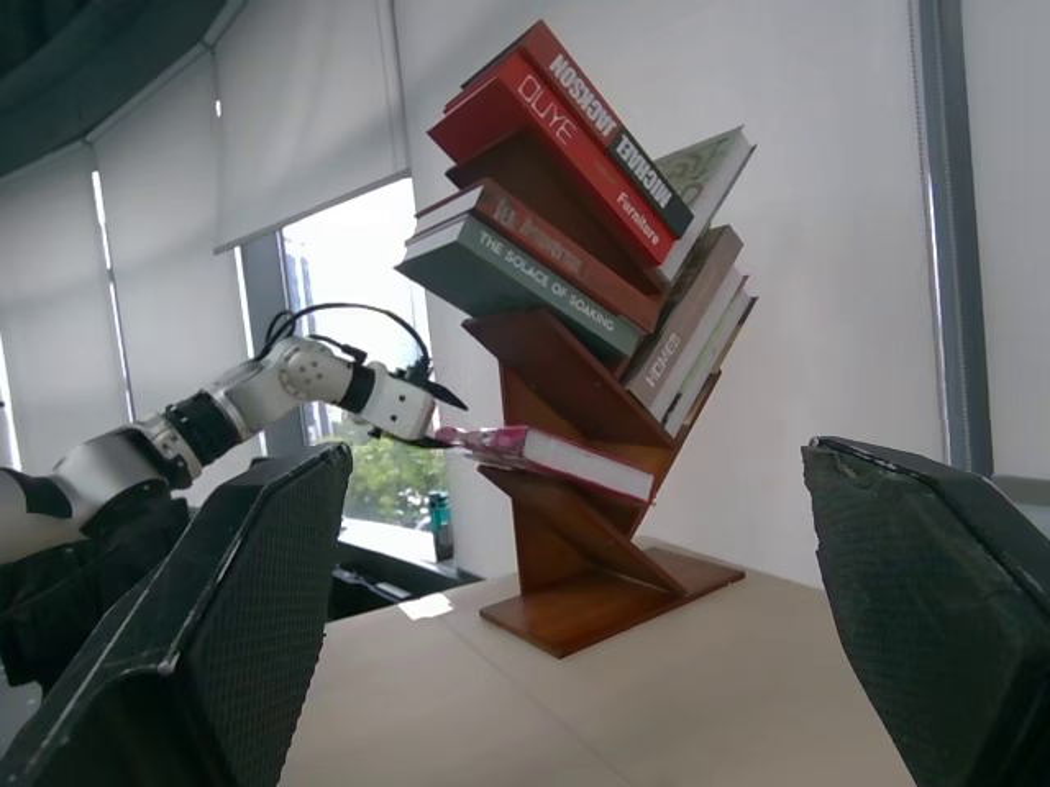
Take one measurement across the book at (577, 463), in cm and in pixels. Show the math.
Real size ≈ 20.4 cm
Opposite edges: (441, 429), (653, 482)
Size in the image = √((653 - 441)² + (482 - 429)²) = 219 px
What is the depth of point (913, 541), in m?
0.07
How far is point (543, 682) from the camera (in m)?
0.59
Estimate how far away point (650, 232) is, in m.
0.59
